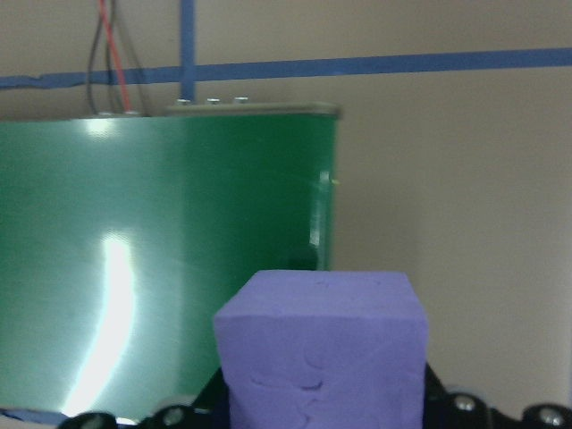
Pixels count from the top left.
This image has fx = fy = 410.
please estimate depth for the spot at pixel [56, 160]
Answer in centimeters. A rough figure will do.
21 cm

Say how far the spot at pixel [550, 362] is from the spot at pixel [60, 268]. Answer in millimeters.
278 mm

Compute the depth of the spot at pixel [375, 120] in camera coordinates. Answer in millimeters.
249 mm

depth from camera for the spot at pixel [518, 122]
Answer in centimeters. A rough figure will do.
24 cm

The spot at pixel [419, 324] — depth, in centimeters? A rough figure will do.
11 cm

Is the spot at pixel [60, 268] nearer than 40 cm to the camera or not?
Yes

